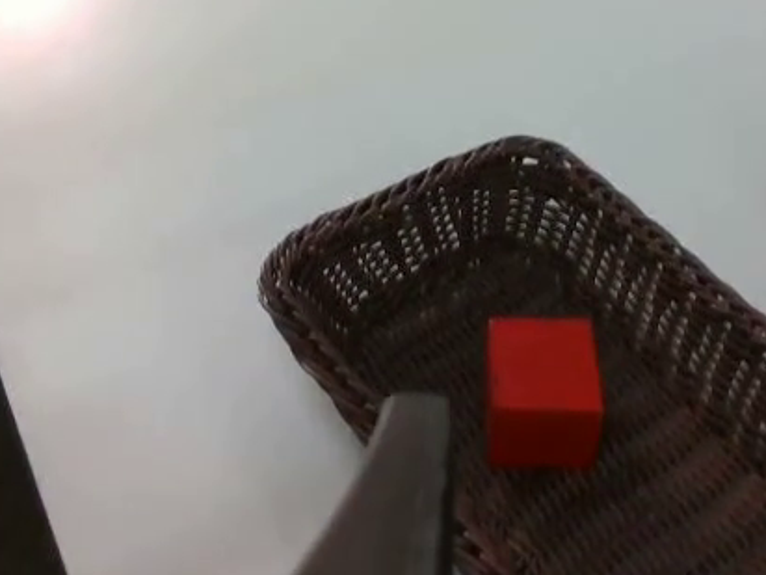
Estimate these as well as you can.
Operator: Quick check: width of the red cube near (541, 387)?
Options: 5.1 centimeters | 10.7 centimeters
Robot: 5.1 centimeters
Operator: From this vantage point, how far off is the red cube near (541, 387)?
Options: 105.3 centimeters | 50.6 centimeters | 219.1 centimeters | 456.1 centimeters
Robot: 50.6 centimeters
